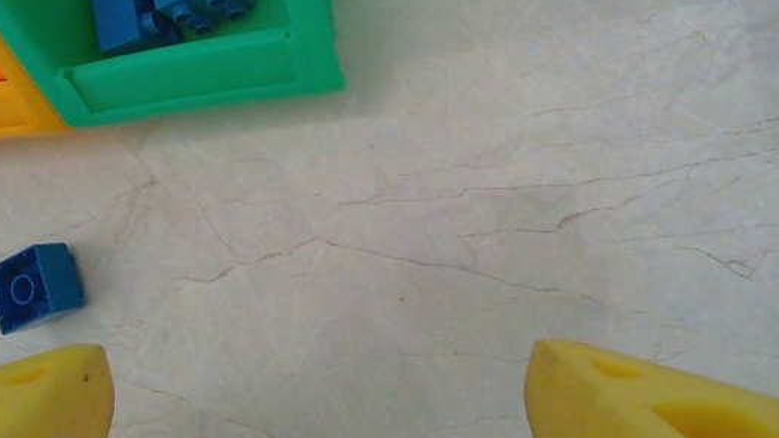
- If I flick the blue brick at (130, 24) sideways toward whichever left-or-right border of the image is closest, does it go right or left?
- left
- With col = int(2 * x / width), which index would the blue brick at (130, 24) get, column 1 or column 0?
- column 0
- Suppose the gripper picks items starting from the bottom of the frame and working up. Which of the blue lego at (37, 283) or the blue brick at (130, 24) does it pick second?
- the blue brick
